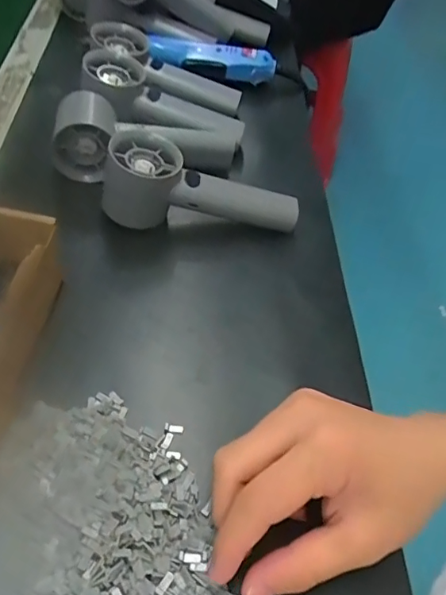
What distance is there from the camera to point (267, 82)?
578 mm

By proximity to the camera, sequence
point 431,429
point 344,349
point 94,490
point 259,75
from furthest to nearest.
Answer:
point 259,75 > point 344,349 > point 431,429 > point 94,490

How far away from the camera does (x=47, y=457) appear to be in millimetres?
260

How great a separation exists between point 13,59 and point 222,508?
0.551 m

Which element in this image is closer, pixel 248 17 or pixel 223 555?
pixel 223 555

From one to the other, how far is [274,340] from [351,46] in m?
1.301

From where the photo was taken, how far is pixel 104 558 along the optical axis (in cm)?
23.2

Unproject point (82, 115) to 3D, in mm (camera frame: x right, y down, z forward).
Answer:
(-121, -156, 424)

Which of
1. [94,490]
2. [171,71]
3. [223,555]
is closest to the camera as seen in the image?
[223,555]

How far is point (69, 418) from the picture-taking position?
28.1cm

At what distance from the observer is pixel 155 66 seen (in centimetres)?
50.6

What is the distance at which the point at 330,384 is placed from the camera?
0.385 meters

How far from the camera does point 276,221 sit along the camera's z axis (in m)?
0.412

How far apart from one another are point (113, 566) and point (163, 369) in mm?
192

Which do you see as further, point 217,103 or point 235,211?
point 217,103

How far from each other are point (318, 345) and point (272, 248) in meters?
0.089

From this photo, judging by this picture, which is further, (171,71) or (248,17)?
(248,17)

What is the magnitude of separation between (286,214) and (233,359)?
12.7 centimetres

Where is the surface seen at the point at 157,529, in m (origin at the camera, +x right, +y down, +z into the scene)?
(-0.034, 0.122, 0.247)

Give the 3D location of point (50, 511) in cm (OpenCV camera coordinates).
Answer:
(-9.0, 11.2, 24.2)

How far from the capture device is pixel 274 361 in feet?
1.288

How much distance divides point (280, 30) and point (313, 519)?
0.611 metres

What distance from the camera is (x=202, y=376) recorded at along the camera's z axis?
40.7 cm
